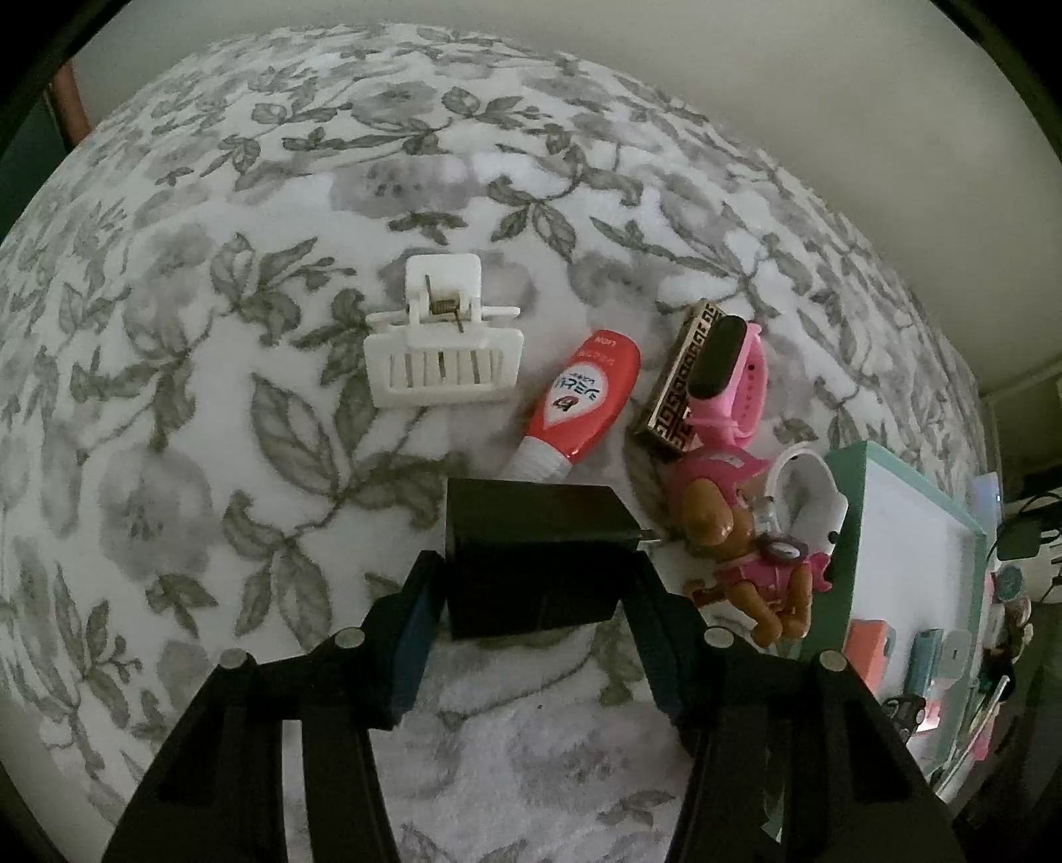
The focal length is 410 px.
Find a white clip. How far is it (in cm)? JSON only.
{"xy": [437, 352], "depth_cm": 11.9}
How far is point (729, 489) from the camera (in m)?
0.126
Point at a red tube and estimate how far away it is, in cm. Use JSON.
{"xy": [588, 393], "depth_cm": 14.0}
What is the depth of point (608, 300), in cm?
17.6
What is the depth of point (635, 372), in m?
0.148
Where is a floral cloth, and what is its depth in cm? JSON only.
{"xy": [208, 483], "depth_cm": 12.1}
